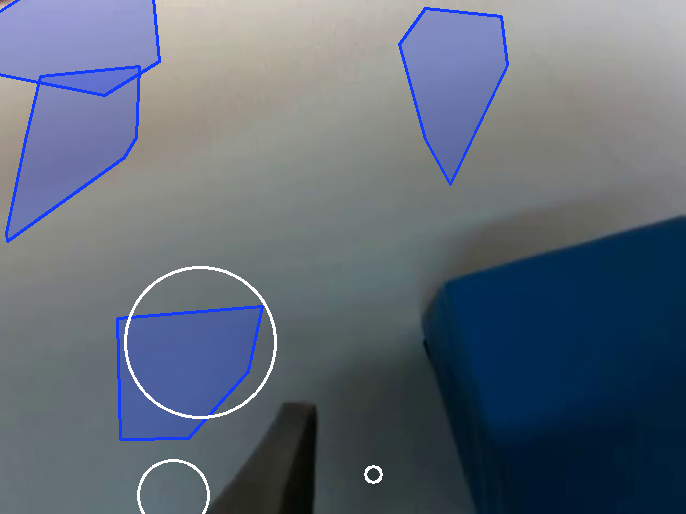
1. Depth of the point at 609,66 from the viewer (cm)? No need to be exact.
18 centimetres
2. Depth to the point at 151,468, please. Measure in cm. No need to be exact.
16 centimetres
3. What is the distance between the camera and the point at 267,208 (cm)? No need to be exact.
17 centimetres
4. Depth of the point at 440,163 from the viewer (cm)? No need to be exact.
18 centimetres
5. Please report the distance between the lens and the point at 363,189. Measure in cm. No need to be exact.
17 centimetres
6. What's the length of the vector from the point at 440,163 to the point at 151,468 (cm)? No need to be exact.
11 centimetres
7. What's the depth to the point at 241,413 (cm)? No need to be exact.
16 centimetres
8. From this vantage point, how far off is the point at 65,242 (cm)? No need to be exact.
17 centimetres
